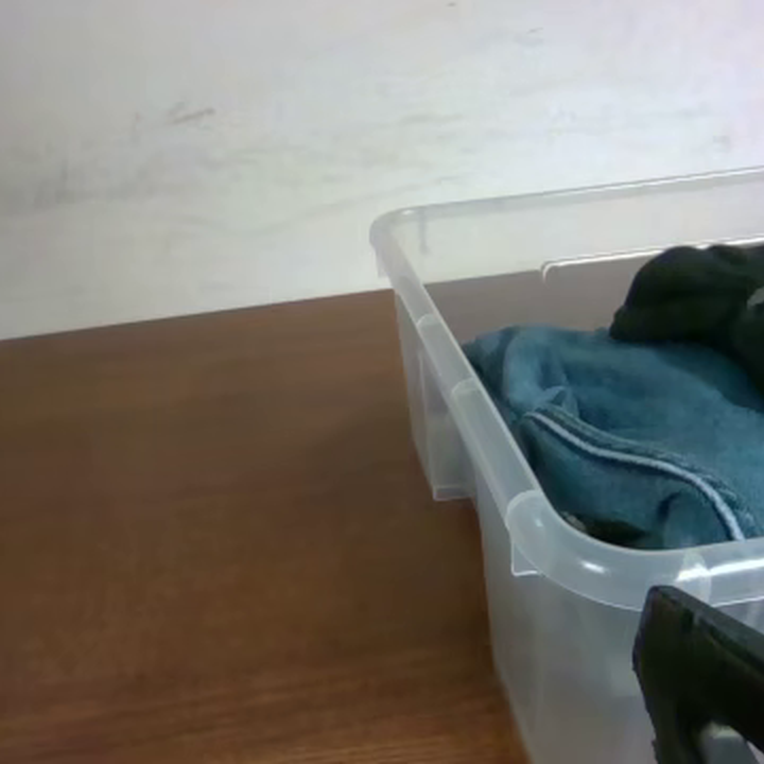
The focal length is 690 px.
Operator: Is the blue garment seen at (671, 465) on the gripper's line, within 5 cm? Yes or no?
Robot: No.
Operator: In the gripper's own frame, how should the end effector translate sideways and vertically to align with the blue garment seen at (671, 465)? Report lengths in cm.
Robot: right: 10.2 / down: 3.3
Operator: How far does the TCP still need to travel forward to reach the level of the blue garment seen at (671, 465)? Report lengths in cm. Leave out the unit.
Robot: 9.2
